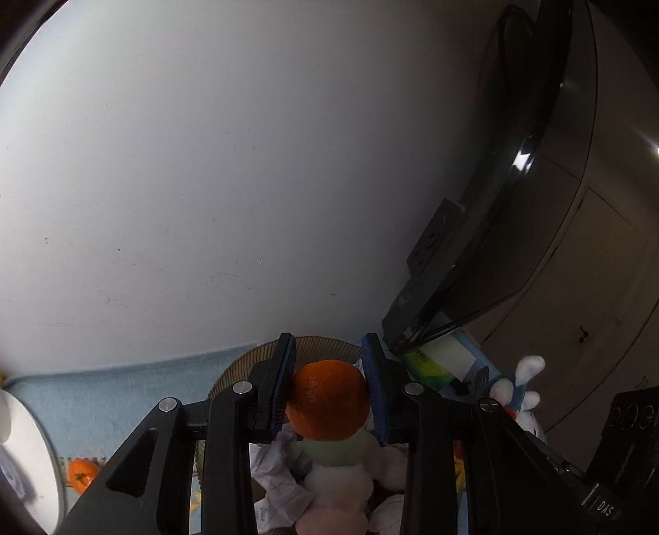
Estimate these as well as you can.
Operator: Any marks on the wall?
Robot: Yes, the pale wall has a few small dark specks and faint scuffs.
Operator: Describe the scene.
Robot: A black two-jaw gripper is around an orange, above a round basket-like container and some pale, soft-looking items. A white plate and another orange item are on a blue cloth at the left, with a plain pale wall behind. A dark screen and a small white toy-like figure with long ears are on the right.
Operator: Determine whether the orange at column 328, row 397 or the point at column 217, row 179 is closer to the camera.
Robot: orange at column 328, row 397
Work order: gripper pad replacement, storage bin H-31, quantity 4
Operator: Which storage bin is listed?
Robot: H-31
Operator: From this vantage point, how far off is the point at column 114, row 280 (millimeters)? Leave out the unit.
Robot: 118
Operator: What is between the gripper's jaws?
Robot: An orange, round fruit
